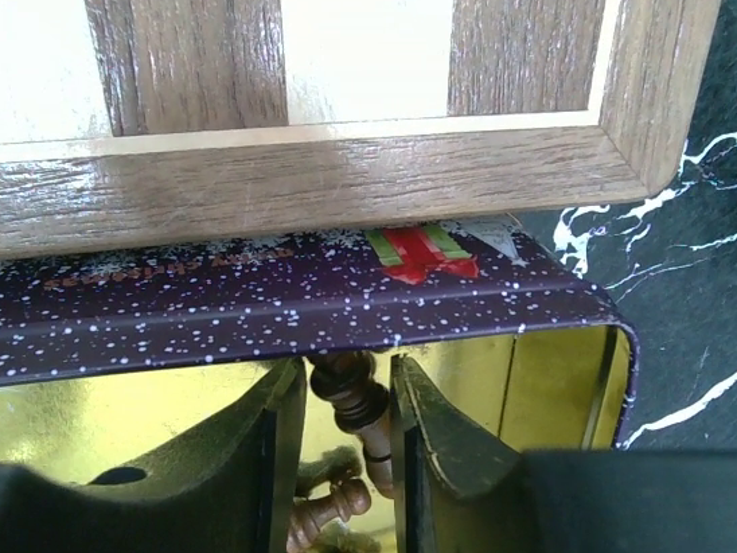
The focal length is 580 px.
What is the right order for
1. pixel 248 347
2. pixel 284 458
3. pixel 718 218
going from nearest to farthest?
1. pixel 248 347
2. pixel 284 458
3. pixel 718 218

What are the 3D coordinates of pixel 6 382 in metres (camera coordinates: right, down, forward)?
(-0.052, 0.015, 0.082)

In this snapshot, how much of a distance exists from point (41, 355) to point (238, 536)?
0.040 metres

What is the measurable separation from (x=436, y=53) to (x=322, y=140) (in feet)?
0.084

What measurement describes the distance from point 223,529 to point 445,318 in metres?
0.049

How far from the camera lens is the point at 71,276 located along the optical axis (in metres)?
0.110

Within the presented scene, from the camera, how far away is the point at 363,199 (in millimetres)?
114

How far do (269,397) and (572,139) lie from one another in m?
0.079

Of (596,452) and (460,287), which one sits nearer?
(596,452)

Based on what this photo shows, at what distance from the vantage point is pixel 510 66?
110 mm

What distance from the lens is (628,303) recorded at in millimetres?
177

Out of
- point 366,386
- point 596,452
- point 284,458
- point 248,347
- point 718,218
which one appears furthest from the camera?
point 718,218

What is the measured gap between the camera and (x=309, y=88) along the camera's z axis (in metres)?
0.103

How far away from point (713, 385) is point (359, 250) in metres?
0.156

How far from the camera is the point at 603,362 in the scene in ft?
0.388

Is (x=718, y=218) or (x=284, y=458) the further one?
(x=718, y=218)

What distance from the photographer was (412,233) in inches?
5.12

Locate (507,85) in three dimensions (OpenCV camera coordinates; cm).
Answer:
(2.6, -3.6, 11.1)

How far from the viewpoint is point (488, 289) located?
10.7 cm

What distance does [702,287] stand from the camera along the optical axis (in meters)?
0.181

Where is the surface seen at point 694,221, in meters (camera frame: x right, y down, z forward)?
(0.095, -0.016, 0.168)

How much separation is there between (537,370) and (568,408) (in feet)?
0.059
